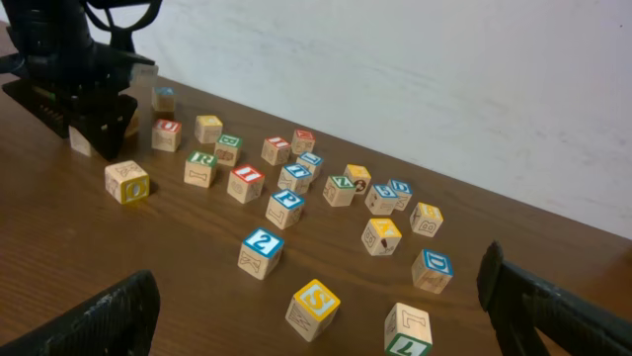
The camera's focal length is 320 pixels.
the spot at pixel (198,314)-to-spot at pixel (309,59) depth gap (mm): 311
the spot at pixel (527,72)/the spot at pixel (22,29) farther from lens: spot at pixel (527,72)
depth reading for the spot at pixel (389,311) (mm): 305
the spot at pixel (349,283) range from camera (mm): 320
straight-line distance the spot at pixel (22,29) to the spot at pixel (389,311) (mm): 405
